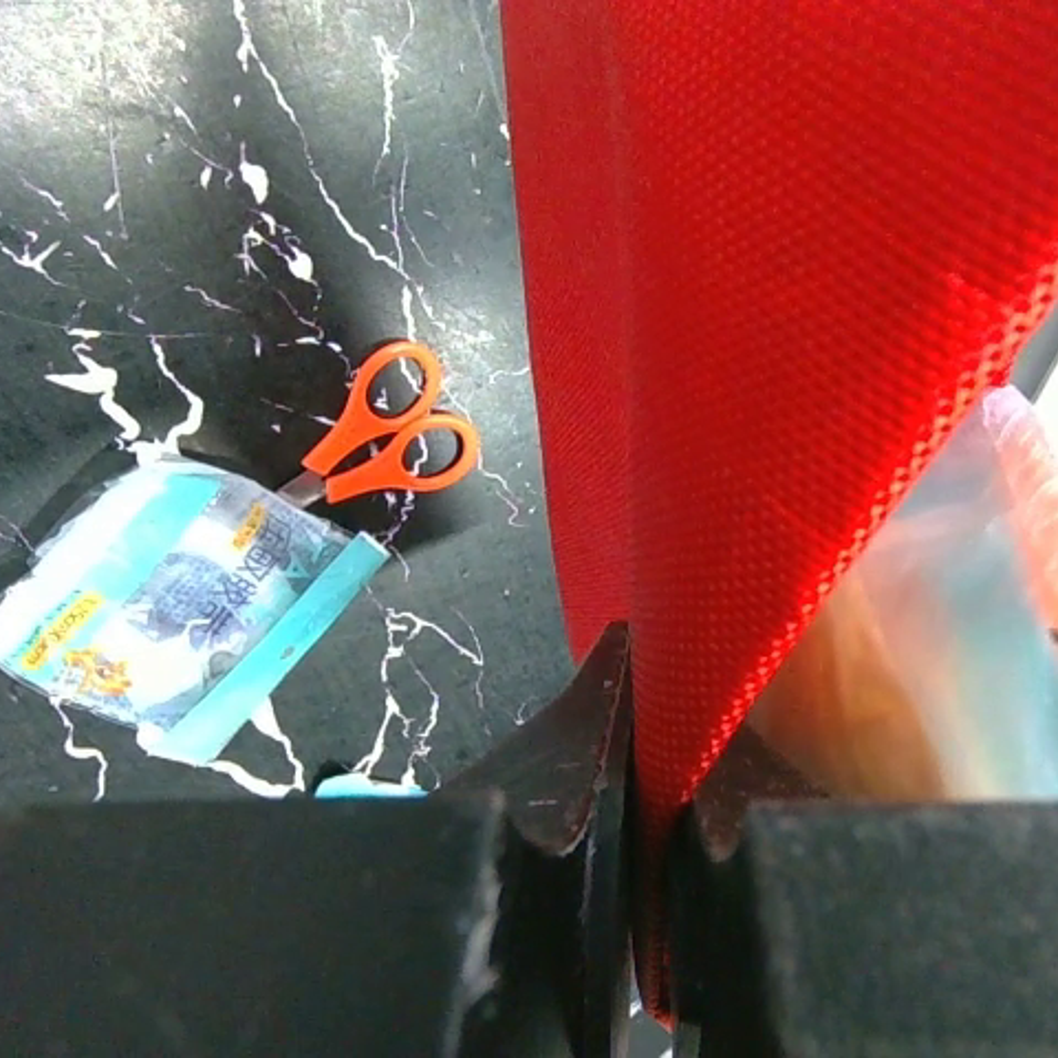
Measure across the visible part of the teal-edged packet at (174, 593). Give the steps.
Actual size ≈ 7.1 cm
Opposite edges: (77, 705), (265, 490)
Size in pixels = sqrt((265 - 77)^2 + (705 - 490)^2) = 286 px
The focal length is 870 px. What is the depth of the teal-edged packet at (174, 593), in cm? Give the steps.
Depth = focal length * actual size / size in pixels = 870 * 7.1 / 286 = 21.6 cm
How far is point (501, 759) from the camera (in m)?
0.087
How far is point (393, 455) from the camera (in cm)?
25.1
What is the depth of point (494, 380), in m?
0.264
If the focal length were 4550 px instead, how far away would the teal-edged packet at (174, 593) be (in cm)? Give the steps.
Depth = focal length * actual size / size in pixels = 4550 * 7.1 / 286 = 113.0 cm
